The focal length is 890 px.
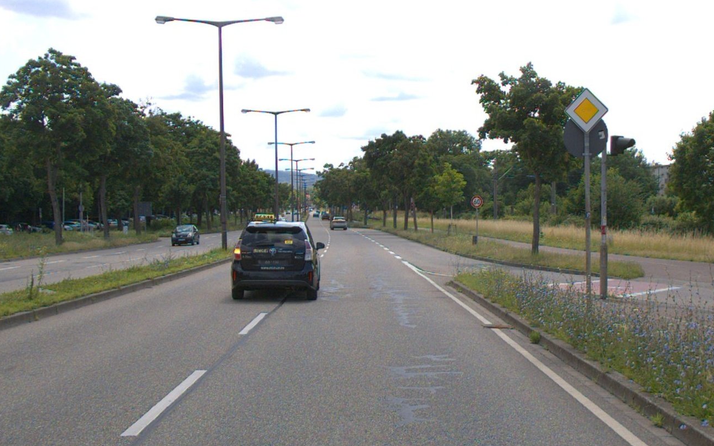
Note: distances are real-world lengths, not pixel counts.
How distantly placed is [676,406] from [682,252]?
114ft

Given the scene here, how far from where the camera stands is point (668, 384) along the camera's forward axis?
7430 mm

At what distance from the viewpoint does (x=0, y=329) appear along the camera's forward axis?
41.6 feet

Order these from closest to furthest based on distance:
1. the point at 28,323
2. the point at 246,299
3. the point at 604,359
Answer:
1. the point at 604,359
2. the point at 28,323
3. the point at 246,299

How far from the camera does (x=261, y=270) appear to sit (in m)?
16.9

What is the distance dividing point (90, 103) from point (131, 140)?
443 inches

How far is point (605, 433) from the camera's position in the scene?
22.0ft

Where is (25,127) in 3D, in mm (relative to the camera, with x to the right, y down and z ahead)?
(-21023, -5764, 57064)

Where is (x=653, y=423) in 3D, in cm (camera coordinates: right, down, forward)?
(239, 155, 710)

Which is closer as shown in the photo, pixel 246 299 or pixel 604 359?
pixel 604 359

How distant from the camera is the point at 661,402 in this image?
7.09 m

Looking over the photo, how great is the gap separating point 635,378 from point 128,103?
65150mm

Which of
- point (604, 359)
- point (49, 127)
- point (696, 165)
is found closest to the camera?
point (604, 359)

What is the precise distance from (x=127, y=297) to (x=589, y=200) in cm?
6429

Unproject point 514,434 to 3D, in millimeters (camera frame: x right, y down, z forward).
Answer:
(1181, 1513, 6621)

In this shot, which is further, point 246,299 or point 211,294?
point 211,294

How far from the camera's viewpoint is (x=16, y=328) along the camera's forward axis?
13222mm

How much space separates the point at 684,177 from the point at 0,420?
6752cm

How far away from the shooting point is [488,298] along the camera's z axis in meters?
17.7

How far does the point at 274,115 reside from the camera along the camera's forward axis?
73.2 m

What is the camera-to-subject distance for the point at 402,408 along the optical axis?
25.1 ft

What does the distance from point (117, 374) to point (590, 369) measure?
4979 mm
